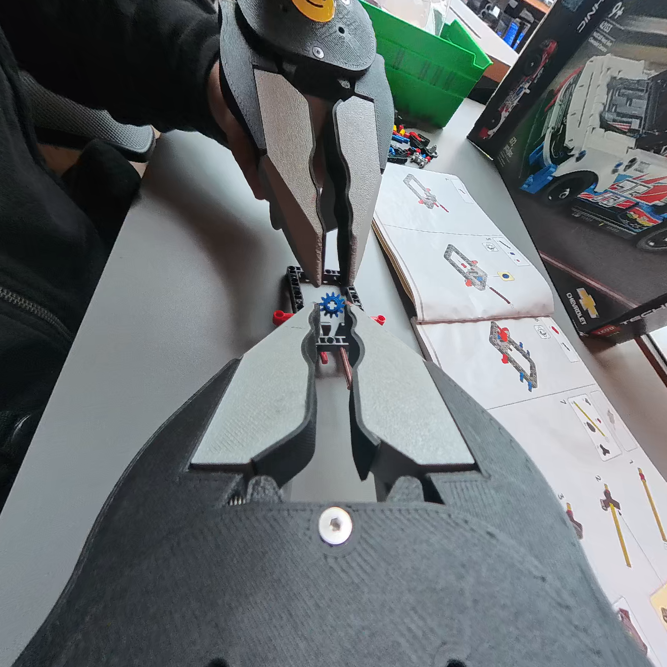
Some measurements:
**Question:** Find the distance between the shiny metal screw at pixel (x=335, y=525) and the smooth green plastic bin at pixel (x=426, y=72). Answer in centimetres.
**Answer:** Roughly 61.0 cm in a straight line.

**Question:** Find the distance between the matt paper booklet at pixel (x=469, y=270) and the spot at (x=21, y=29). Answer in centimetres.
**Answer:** Roughly 42.6 cm in a straight line.

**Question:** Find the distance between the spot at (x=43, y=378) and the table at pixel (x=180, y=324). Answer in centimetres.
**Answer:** Roughly 7.9 cm in a straight line.

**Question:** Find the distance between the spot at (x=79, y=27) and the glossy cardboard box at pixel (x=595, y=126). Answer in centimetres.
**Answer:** Roughly 54.1 cm in a straight line.

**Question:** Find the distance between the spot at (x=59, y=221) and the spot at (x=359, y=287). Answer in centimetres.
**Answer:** Roughly 22.1 cm in a straight line.

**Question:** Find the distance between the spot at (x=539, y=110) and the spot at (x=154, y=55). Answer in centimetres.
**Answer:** Roughly 53.2 cm in a straight line.

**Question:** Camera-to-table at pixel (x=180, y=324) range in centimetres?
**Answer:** About 19.1 cm.

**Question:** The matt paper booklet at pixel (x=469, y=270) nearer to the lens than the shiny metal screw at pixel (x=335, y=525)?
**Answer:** no

